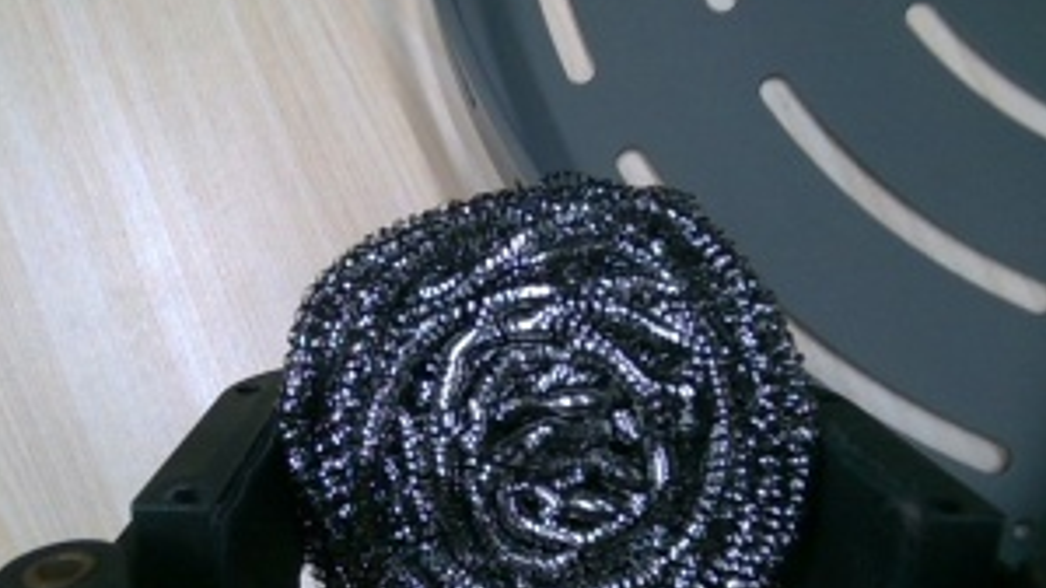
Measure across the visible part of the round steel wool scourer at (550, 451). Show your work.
Physical span: about 4.6 cm
Endpoints: (304, 513), (806, 387)
Apparent span = sqrt((806 - 304)^2 + (513 - 387)^2) = 518 px
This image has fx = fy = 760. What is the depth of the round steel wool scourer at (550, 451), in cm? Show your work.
Depth = focal length * physical span / apparent span = 760 * 4.6 / 518 = 6.7 cm
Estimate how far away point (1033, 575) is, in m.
0.06
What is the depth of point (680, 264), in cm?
6.5
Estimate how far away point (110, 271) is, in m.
0.20
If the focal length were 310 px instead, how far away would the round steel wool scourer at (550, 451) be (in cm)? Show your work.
Depth = focal length * physical span / apparent span = 310 * 4.6 / 518 = 2.8 cm
